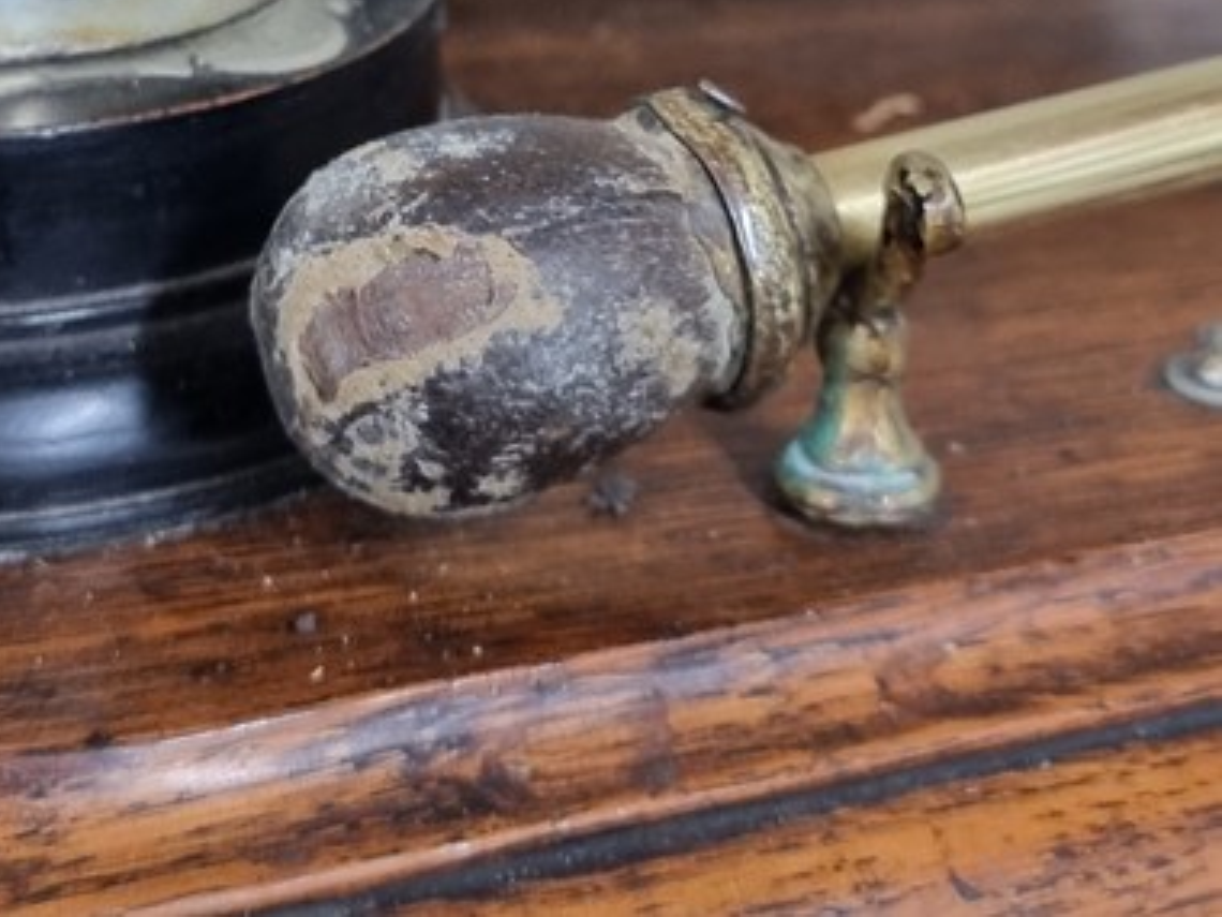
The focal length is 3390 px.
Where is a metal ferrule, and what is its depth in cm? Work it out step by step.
Pixel: (763, 230)
Endpoints: (718, 91), (795, 355)
Apparent size = √((795 - 718)² + (355 - 91)²) = 275 px
Actual size ≈ 2.6 cm
Depth = focal length · actual size / apparent size = 3390 · 2.6 / 275 = 32.1 cm
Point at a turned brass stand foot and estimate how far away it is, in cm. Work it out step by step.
Pixel: (869, 371)
Endpoints: (840, 522), (921, 156)
Apparent size = √((921 - 840)² + (522 - 156)²) = 375 px
Actual size ≈ 3.8 cm
Depth = focal length · actual size / apparent size = 3390 · 3.8 / 375 = 34.4 cm
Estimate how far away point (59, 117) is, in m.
0.333
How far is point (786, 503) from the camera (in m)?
0.344
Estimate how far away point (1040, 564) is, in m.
0.332
